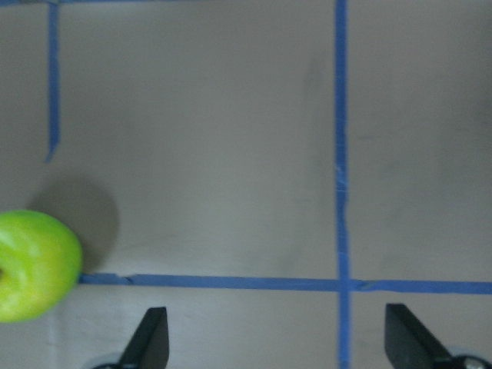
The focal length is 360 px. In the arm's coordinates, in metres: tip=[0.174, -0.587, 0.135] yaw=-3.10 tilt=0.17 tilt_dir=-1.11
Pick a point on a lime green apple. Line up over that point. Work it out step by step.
Lime green apple: pixel (40, 250)
Spot straight below the gripper: (274, 261)
Gap right in the picture: about -0.164 m
Gap up in the picture: about 0.019 m
Picture right, in the arm's axes = (cos(yaw), sin(yaw)) = (cos(-3.10), sin(-3.10)) = (-0.999, -0.042)
Picture up, in the arm's axes = (-sin(yaw), cos(yaw)) = (0.042, -0.999)
Move = gap right * picture right + gap up * picture up = -0.164 * (-0.999, -0.042) + 0.019 * (0.042, -0.999) = (0.165, -0.012) m
Target = tip + move = (0.174, -0.587) + (0.165, -0.012) = (0.339, -0.599) m
Distance to move = sqrt(0.165^2 + (-0.012)^2) = 0.165 m
Lined up before the move (within 0.02 m)? 0.165 >= 0.02, so no
